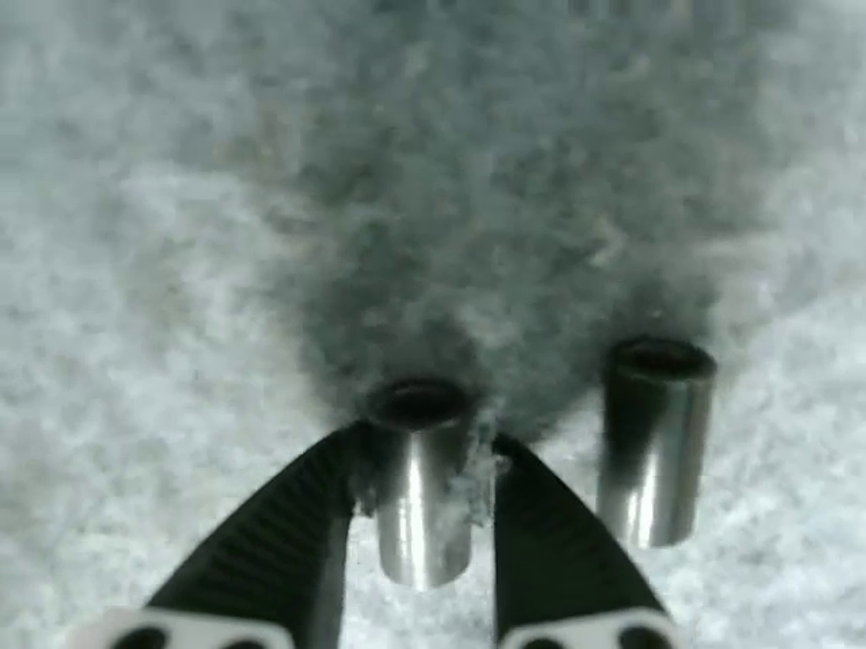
A ruler laid along the dark matte cylindrical metal sleeve located at 656,379 would read about 0.032 m.
